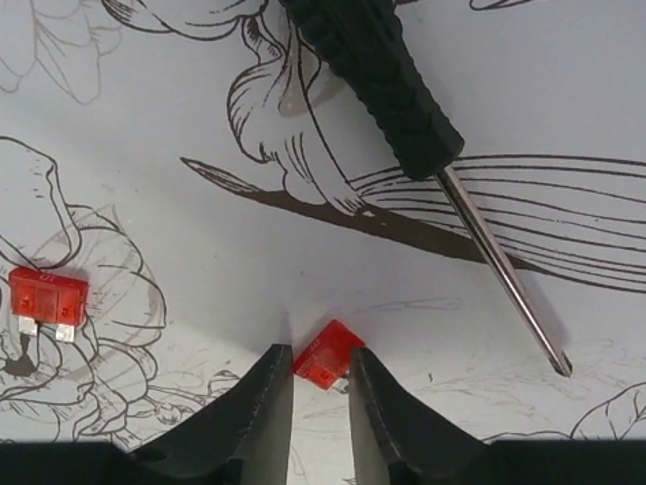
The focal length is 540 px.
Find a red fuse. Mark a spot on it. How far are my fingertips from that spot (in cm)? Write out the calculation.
Where the fingertips would meet: pixel (301, 357), depth ≈ 15.0 cm
Red fuse: pixel (43, 297), depth ≈ 14.0 cm
Forward = object depth − fingertip depth = 14.0 − 15.0 = -1.0 cm
Right of the fingertips ≈ -6.8 cm
Down from the fingertips ≈ -1.7 cm
Straight-line distance = √(forward² + right² + down²) = √((-1.0)² + (-6.8)² + (-1.7)²) = 7.1 cm
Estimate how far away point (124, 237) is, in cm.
13.9
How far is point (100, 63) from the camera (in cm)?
12.5
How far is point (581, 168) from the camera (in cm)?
13.9
